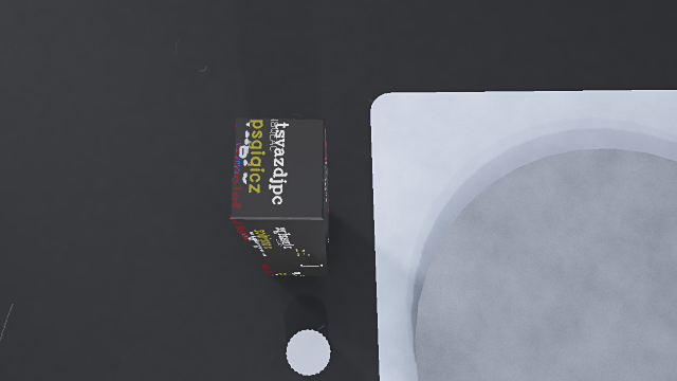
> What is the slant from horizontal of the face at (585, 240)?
~1 deg.
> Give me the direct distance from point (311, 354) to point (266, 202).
~14 centimetres.
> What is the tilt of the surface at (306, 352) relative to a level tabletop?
~0 deg.
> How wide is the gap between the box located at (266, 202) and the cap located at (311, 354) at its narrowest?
~4 centimetres.
